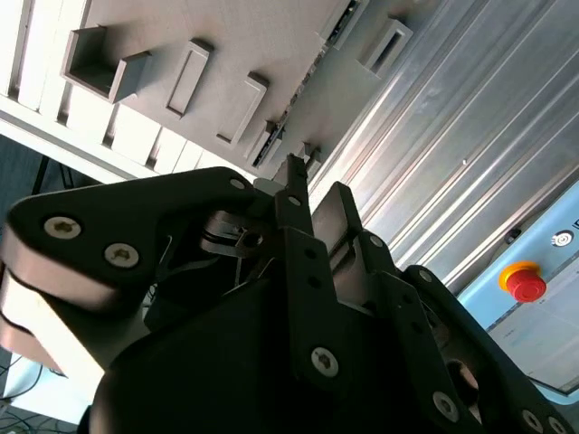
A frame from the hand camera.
depth of the point at (431, 127)
a. 0.430 metres b. 0.294 metres
b. 0.294 metres
I'm trying to figure out if the point at (18, 65) or the point at (297, 287) is closer to the camera. Which?
a. the point at (18, 65) b. the point at (297, 287)
b. the point at (297, 287)
Judging from the image, how far is the point at (525, 29) from the point at (431, 127)?
a. 0.090 metres b. 0.042 metres
a. 0.090 metres
What's the camera depth reading for the point at (444, 109)?
a. 0.510 metres b. 0.286 metres
b. 0.286 metres
the camera and the point at (551, 308) less than 0.2 metres apart?
a. No b. Yes
a. No
Is the point at (90, 234) further away from the camera than the point at (525, 29)?
a. No b. Yes
a. No
How far apart, point to point, are the point at (551, 308) and the point at (90, 234)?
a. 0.418 metres b. 0.198 metres
a. 0.418 metres
